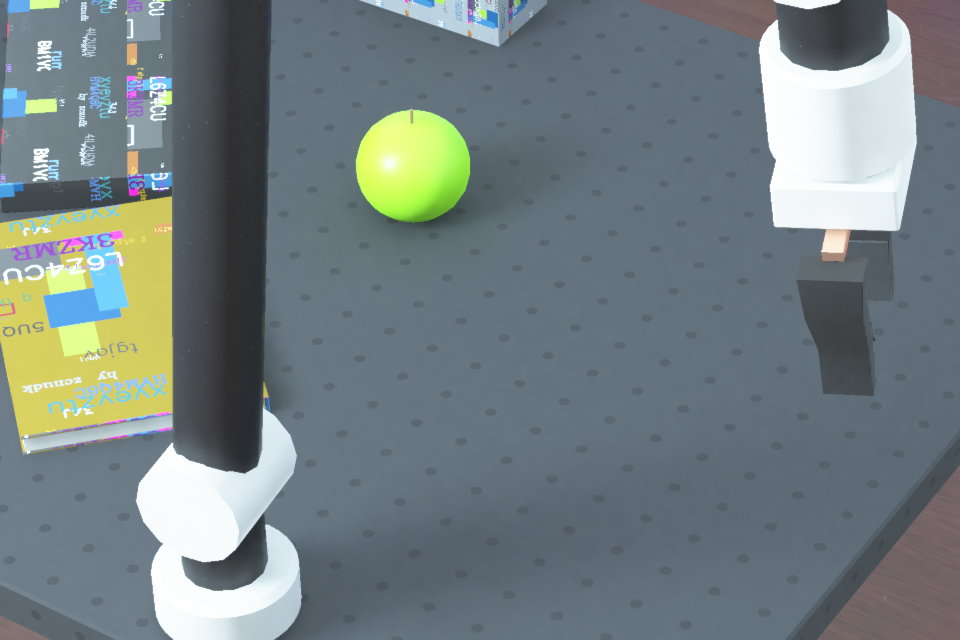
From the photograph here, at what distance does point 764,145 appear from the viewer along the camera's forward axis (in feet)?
7.116

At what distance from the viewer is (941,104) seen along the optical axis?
220.4cm

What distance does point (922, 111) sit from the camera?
86.51 inches

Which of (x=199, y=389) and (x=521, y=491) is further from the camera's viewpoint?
(x=521, y=491)

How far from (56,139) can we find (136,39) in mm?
128

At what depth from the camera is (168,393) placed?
1.952 meters

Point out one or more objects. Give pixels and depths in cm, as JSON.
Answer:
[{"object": "book", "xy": [89, 324], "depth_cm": 200.6}]

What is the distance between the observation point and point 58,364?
1976mm

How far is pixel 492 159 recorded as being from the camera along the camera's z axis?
2.162 m

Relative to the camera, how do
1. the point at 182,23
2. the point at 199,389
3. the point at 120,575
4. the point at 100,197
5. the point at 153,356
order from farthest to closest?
the point at 100,197 → the point at 153,356 → the point at 120,575 → the point at 199,389 → the point at 182,23

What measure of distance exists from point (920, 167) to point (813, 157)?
0.757 meters

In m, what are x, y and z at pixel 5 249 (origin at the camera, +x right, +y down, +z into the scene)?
(-0.306, -0.046, 2.070)

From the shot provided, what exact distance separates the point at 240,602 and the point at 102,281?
1.118 ft

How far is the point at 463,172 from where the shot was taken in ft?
6.829

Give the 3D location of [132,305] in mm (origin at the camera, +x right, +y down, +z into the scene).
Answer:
(-219, -9, 2021)

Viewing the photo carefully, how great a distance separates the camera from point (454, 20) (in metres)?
2.278

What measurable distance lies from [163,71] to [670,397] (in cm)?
47.1

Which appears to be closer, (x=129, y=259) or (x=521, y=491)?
(x=521, y=491)
